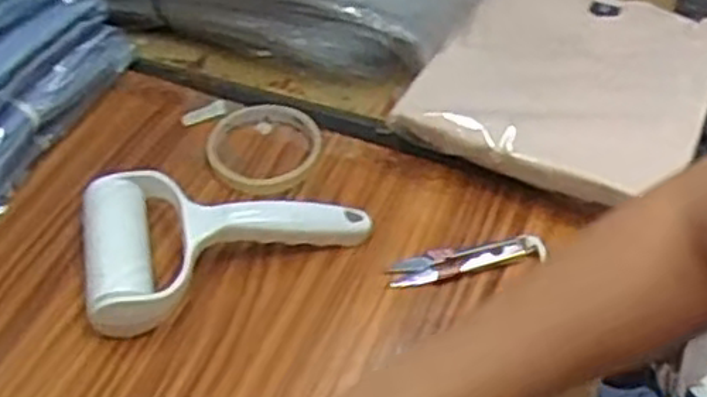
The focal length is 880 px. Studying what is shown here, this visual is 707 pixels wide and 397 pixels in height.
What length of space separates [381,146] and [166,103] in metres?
0.183

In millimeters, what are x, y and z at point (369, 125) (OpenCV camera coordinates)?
(13, -58, 701)

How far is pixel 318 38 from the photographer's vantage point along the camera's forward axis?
71.1cm

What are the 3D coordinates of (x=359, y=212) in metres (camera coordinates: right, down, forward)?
(0.004, 0.010, 0.617)

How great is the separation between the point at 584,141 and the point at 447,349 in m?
0.293

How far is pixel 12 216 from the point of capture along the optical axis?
62.8 centimetres

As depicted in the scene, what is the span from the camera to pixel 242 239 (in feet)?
1.916

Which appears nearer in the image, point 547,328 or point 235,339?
point 547,328

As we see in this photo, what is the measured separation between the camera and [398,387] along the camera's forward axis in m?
0.462

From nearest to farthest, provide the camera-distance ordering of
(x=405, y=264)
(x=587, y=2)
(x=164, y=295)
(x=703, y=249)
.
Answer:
(x=703, y=249)
(x=164, y=295)
(x=405, y=264)
(x=587, y=2)

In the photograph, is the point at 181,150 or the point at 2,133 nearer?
the point at 2,133

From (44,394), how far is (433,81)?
0.358 meters

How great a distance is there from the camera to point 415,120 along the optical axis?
633mm

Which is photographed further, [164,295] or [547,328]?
[164,295]

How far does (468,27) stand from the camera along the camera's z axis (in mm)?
742

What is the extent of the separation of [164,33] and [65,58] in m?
0.111

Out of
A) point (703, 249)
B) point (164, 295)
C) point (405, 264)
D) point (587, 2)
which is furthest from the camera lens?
point (587, 2)

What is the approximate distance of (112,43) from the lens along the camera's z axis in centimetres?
69.9

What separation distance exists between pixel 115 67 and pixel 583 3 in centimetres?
40.6

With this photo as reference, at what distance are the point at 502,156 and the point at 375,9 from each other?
0.171 meters

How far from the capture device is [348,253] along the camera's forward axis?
1.980 feet

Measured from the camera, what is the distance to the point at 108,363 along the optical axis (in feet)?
1.797

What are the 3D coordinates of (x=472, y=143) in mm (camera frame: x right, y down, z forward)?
(83, -38, 622)
